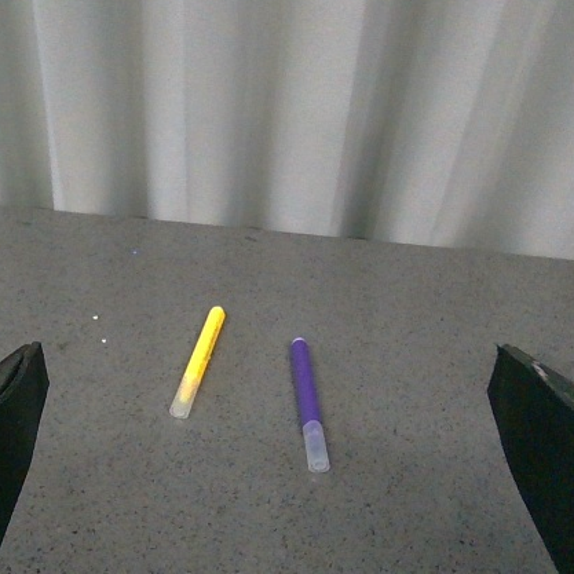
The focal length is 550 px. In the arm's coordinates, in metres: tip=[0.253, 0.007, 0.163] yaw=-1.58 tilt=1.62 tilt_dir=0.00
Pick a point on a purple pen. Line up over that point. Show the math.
Purple pen: at (303, 377)
Spot straight below the gripper: below the picture
Offset right in the picture ≈ 0.073 m
Offset up in the picture ≈ 0.283 m
Picture right, in the arm's axes = (cos(yaw), sin(yaw)) = (cos(-1.58), sin(-1.58)) = (-0.009, -1.000)
Picture up, in the arm's axes = (-sin(yaw), cos(yaw)) = (1.000, -0.009)
Move = offset right × picture right + offset up × picture up = 0.073 × (-0.009, -1.000) + 0.283 × (1.000, -0.009) = (0.282, -0.076) m
Target = tip + move = (0.253, 0.007) + (0.282, -0.076) = (0.535, -0.069) m
Distance to move = √(0.282² + (-0.076)²) = 0.292 m
Lined up already (within 0.02 m)? 0.292 ≥ 0.02, so no
